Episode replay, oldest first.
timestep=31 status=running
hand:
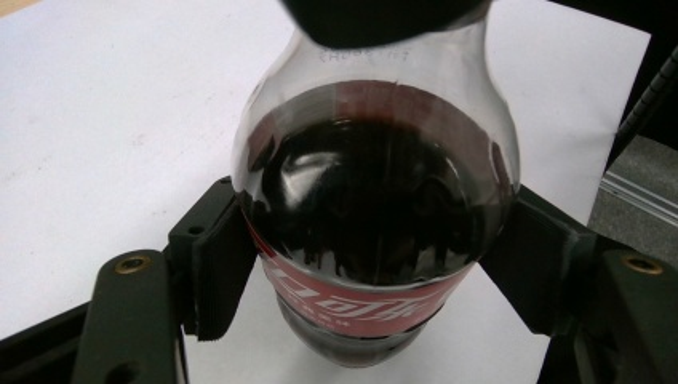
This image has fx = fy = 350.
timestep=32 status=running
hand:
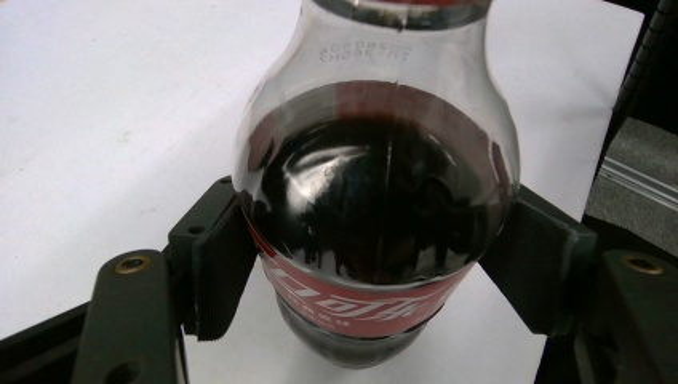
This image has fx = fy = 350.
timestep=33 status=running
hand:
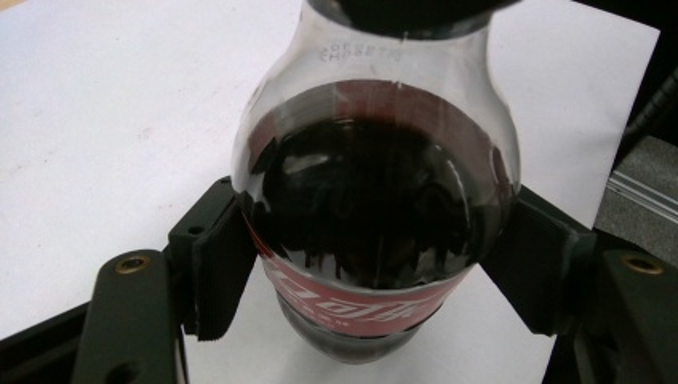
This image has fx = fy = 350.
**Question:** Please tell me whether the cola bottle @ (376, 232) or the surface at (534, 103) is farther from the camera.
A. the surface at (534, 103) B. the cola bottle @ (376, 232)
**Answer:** A

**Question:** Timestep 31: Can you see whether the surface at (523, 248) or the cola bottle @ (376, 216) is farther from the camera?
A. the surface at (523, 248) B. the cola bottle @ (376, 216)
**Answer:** A

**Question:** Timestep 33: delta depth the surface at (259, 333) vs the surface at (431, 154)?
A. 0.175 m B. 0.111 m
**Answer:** B

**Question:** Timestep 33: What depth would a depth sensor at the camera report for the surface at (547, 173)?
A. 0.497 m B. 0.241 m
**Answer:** B

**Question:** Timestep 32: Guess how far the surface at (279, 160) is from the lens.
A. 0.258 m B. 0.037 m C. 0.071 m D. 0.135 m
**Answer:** C

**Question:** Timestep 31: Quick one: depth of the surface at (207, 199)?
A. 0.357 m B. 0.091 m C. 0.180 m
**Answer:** B

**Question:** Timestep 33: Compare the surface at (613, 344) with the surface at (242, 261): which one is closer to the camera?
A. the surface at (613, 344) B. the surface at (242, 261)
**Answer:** A

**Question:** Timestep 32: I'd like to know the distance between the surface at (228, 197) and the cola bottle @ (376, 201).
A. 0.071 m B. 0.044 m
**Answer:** B

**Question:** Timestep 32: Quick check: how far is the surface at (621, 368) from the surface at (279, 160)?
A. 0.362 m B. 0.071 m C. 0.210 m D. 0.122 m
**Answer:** B

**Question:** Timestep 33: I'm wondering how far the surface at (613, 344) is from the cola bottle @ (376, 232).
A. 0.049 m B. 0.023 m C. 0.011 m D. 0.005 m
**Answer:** A

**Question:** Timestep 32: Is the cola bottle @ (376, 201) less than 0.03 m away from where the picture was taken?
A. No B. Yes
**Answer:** A

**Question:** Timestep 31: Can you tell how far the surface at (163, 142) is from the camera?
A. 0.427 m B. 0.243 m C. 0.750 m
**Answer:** B

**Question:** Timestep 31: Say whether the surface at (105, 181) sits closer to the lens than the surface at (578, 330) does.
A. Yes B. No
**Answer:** B

